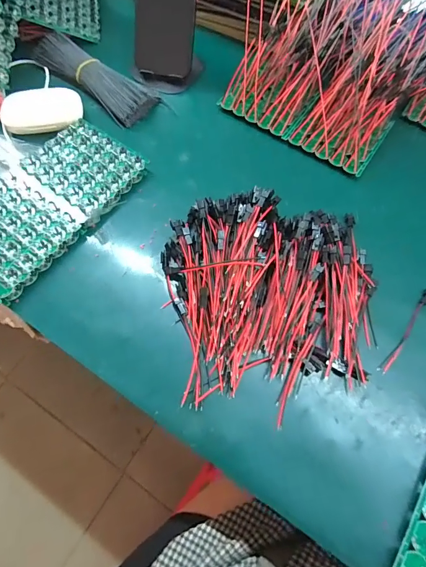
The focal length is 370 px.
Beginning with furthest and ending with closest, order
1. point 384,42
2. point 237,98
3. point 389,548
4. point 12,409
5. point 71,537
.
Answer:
1. point 12,409
2. point 71,537
3. point 237,98
4. point 384,42
5. point 389,548

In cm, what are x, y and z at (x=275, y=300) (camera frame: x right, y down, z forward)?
(5.8, 1.5, 34.6)

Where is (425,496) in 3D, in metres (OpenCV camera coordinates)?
(0.165, 0.165, 0.301)

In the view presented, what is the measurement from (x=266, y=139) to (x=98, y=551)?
92.8 cm

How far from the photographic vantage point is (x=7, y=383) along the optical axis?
98.9 cm

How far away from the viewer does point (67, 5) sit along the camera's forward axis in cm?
49.1

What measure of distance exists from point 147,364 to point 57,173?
0.231m

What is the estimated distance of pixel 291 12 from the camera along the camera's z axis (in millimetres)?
425

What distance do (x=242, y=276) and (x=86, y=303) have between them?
5.93 inches

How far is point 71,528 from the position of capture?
88.5 centimetres

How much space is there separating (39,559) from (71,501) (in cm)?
11.2

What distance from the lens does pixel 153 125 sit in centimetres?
44.9

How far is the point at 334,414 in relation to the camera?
1.082 ft

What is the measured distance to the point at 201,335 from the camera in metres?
0.345

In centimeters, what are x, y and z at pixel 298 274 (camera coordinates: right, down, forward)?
(8.1, -0.9, 35.0)

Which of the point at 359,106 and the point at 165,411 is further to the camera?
the point at 359,106

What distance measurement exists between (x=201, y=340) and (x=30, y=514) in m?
0.815

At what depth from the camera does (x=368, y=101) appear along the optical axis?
399 millimetres

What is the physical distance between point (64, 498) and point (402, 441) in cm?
85.2

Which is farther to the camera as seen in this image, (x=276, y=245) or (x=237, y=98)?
(x=237, y=98)

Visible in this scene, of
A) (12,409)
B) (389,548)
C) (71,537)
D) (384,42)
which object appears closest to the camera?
(389,548)

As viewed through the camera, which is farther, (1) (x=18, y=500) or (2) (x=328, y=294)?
(1) (x=18, y=500)

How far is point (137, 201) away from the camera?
40.3 cm
